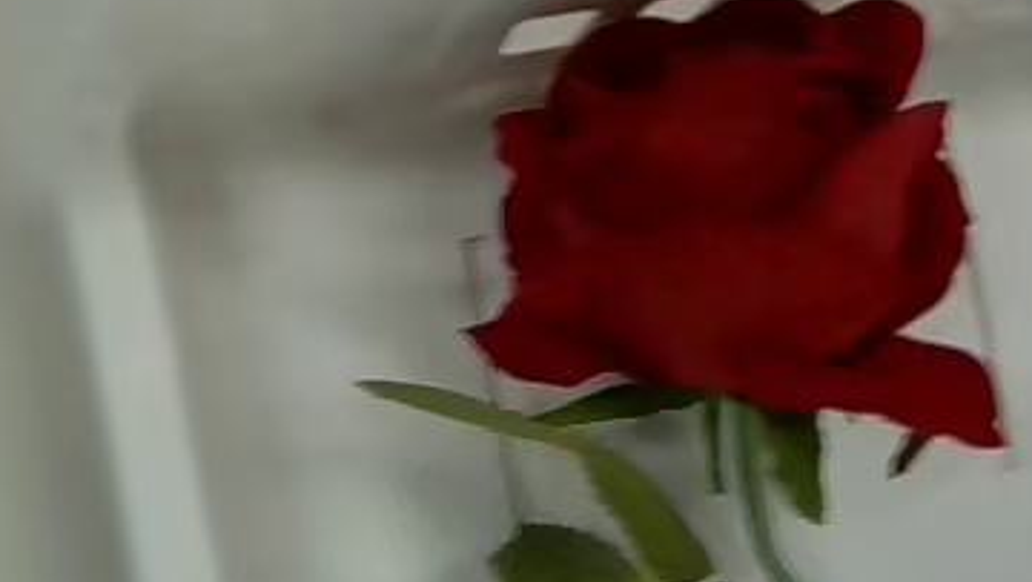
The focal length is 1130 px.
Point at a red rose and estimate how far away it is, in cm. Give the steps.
Position in the image: (781, 204)
Endpoints: (511, 170), (963, 226)
Size in pixels = √((963 − 511)² + (226 − 170)²) = 455 px
Physical size ≈ 7.5 cm
Depth = focal length × physical size / size in pixels = 1130 × 7.5 / 455 = 18.6 cm
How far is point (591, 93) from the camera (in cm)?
18.7
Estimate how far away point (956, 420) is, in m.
0.18
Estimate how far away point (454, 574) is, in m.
0.22
